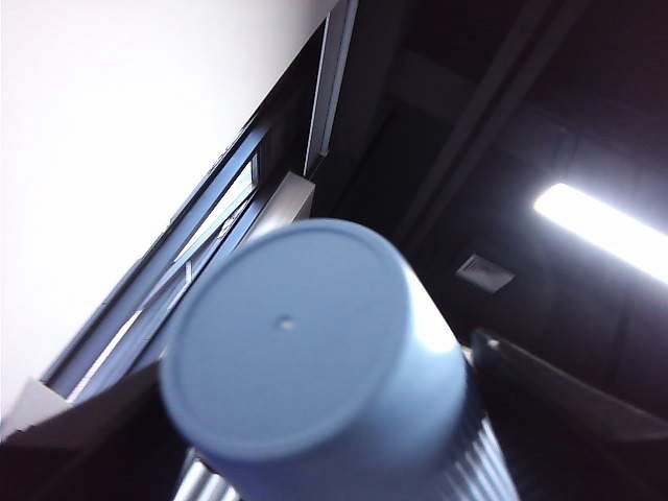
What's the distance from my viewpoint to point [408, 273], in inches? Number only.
3.9
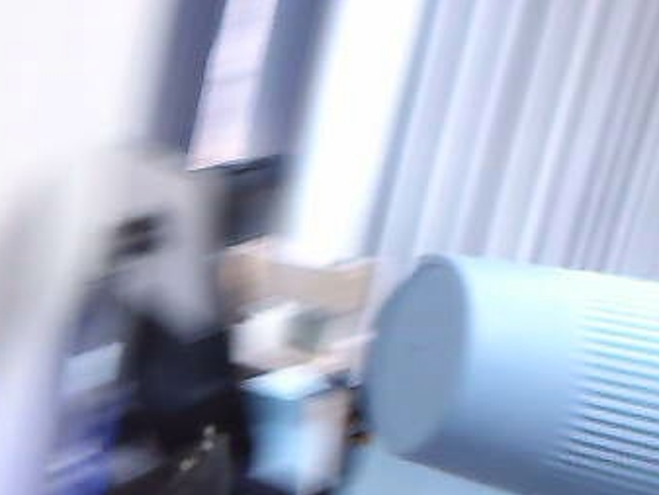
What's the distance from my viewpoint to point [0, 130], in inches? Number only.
47.8
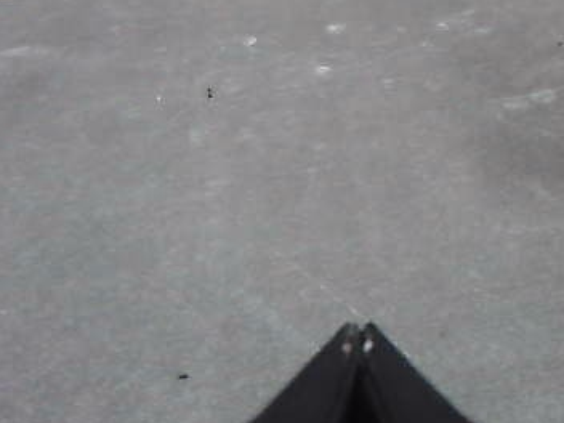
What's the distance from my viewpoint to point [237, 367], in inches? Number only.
11.0
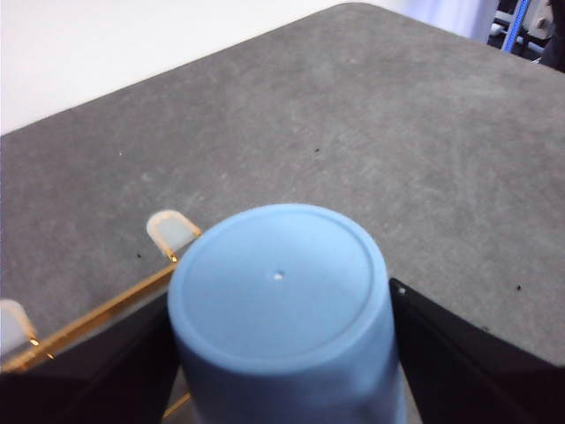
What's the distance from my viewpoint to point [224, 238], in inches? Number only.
4.4
